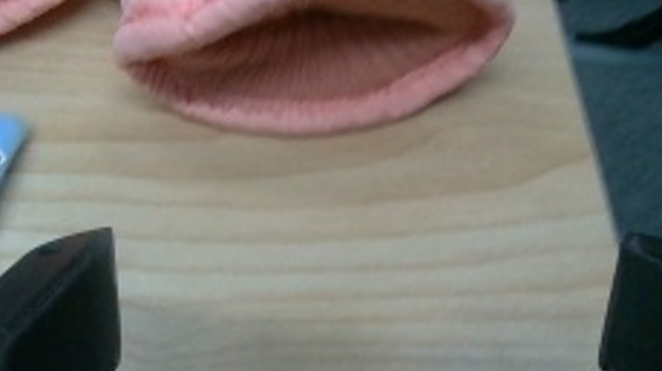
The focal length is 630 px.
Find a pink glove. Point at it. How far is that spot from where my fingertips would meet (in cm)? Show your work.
Where the fingertips would meet: pixel (347, 274), depth: about 11.2 cm
Pink glove: pixel (315, 47), depth: about 16.8 cm
Forward = object depth - fingertip depth = 16.8 - 11.2 = 5.6 cm
Right of the fingertips: about -0.4 cm
Down from the fingertips: about -5.8 cm
Distance = sqrt(forward^2 + right^2 + down^2) = sqrt(5.6^2 + (-0.4)^2 + (-5.8)^2) = 8.1 cm
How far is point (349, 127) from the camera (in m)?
0.17
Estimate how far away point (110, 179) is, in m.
0.16
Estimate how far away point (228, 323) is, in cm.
13.3
